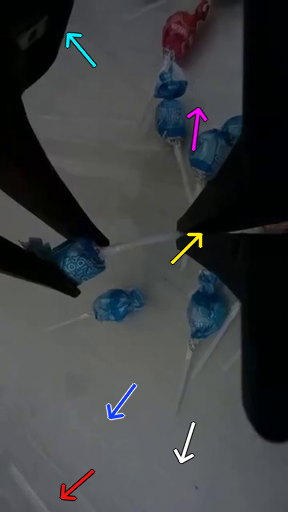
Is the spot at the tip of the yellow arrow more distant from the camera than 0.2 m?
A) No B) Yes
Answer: A) No
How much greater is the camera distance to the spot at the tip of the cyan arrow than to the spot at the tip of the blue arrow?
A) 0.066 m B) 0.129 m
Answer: A) 0.066 m
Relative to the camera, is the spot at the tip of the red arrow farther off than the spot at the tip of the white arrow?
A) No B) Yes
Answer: B) Yes
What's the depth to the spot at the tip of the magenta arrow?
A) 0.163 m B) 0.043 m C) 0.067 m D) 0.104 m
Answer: A) 0.163 m
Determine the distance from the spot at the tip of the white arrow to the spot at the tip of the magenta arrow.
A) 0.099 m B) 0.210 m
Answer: B) 0.210 m
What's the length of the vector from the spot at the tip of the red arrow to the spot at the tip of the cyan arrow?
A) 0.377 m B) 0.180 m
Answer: A) 0.377 m
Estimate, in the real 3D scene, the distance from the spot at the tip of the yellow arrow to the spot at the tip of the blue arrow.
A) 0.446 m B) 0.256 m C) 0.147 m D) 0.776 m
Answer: C) 0.147 m
